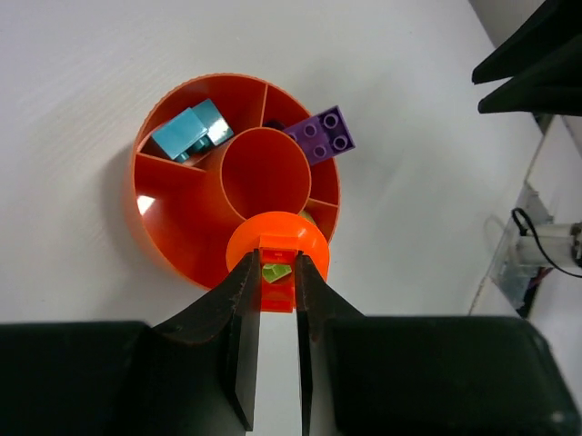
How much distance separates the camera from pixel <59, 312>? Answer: It's 25.2 centimeters away.
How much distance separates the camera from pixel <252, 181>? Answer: It's 28.3 centimeters away.
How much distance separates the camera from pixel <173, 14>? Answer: It's 31.2 centimeters away.
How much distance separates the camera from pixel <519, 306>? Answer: It's 56.0 centimeters away.
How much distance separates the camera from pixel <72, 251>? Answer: It's 25.9 centimeters away.
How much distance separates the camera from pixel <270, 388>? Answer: It's 33.2 centimeters away.
